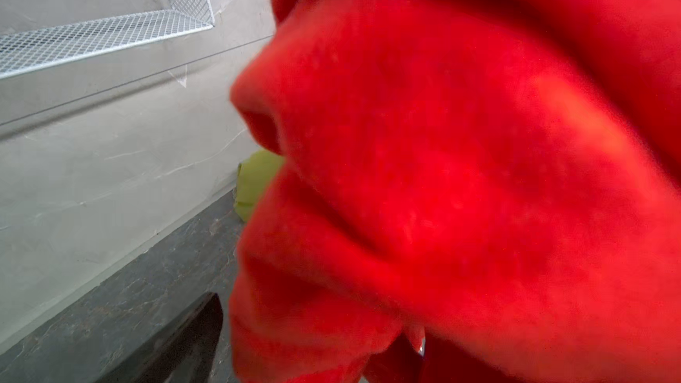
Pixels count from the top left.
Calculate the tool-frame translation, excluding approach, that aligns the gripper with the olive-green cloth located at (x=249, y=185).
6.5 inches to the left and 5.6 inches down

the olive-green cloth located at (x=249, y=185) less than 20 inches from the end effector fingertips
yes

